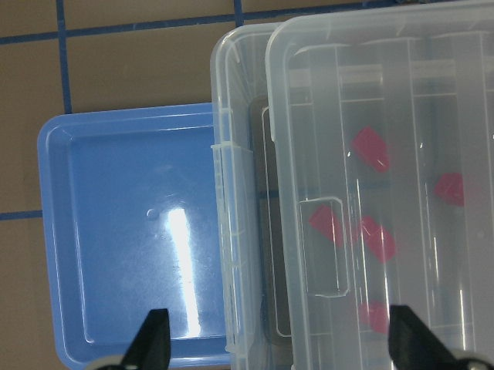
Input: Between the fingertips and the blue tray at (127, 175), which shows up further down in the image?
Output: The fingertips.
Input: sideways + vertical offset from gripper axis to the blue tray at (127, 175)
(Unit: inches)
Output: 6.9 inches to the left and 1.5 inches up.
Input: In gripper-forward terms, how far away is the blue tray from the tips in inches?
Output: 12.8 inches.
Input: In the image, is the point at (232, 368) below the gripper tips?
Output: Yes.
